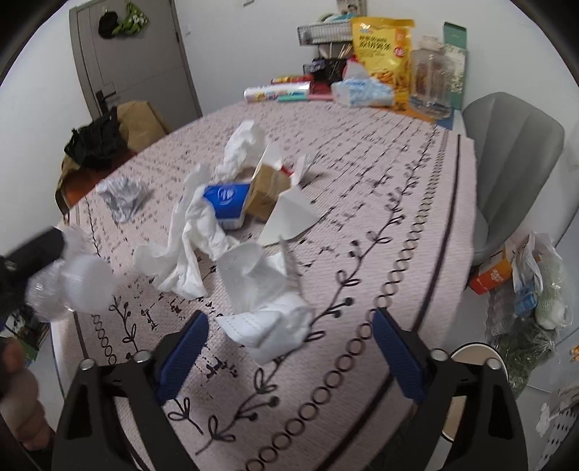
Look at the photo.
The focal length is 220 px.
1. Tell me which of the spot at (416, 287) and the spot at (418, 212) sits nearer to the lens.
spot at (416, 287)
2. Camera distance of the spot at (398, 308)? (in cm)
13.1
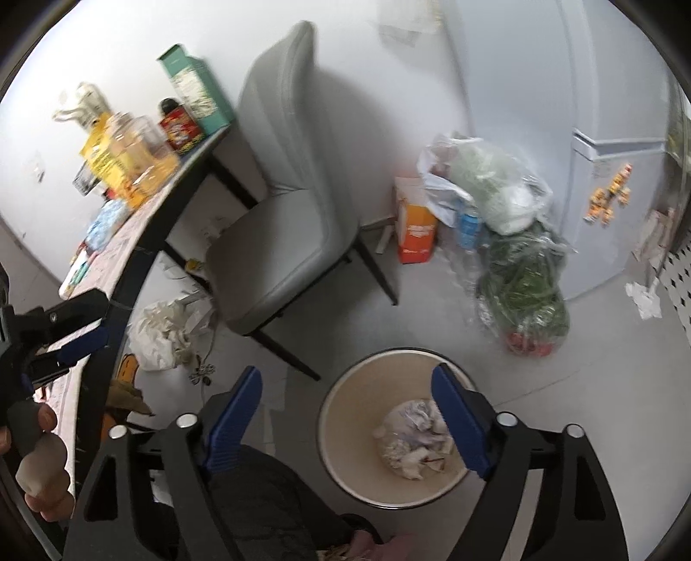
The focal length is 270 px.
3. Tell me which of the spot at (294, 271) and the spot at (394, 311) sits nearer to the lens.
spot at (294, 271)
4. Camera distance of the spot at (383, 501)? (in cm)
27.7
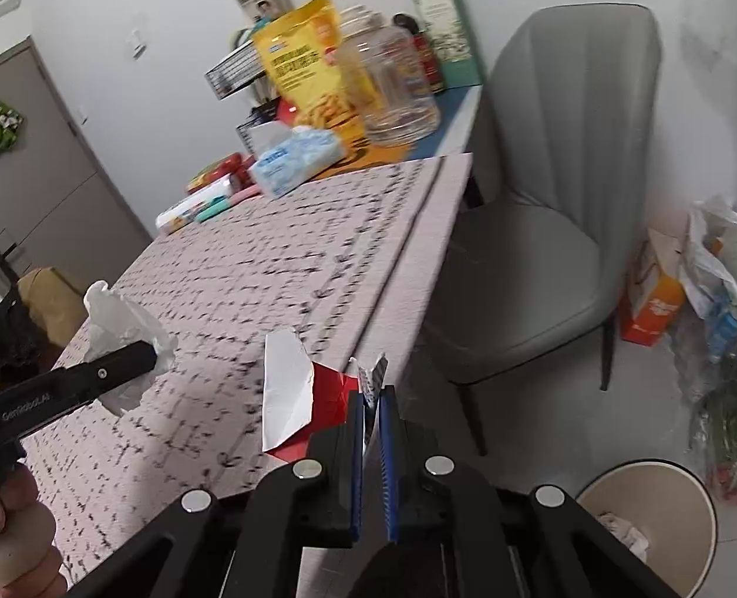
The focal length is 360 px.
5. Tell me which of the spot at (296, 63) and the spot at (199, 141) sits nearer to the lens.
spot at (296, 63)
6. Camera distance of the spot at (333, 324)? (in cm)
27.2
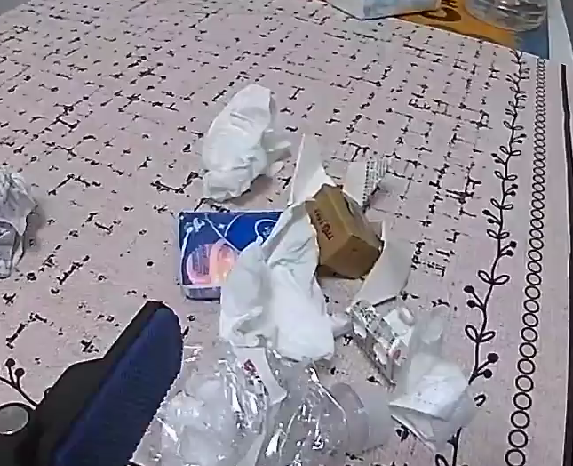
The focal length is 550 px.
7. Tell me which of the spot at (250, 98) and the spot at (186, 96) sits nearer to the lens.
spot at (250, 98)
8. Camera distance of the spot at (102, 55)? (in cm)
51.2
